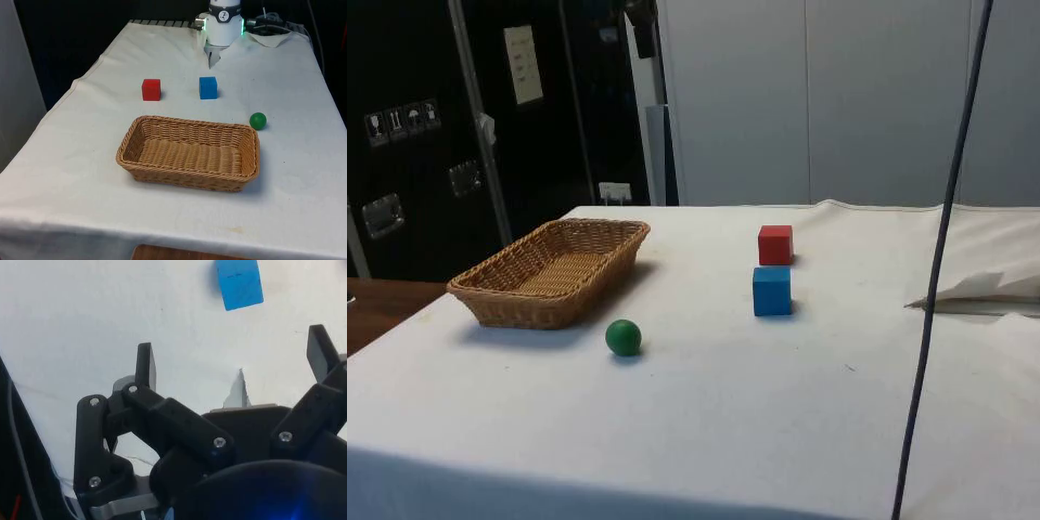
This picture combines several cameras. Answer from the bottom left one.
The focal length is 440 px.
Q1. At what distance from the camera does the blue cube at column 238, row 279 appear, in cm?
A1. 53.2 cm

Q2. Compared to the spot at column 106, row 308, how much farther from the lens is the spot at column 188, row 387, in cm?
A2. 10.5 cm

Q3. Estimate how far from the lens the spot at column 233, row 392 is. Use cm.
A3. 73.2 cm

Q4. Quick one: depth of the spot at column 14, row 492, in cm?
A4. 120.3 cm

Q5. What's the z-distance of the spot at column 281, row 288 from the camera, in cm?
A5. 59.7 cm

Q6. the spot at column 235, row 369 vs the spot at column 164, row 264, which is further away
A6. the spot at column 235, row 369

Q7. How far does the spot at column 281, row 288 sit from the blue cube at column 238, row 279, in cm?
A7. 9.3 cm

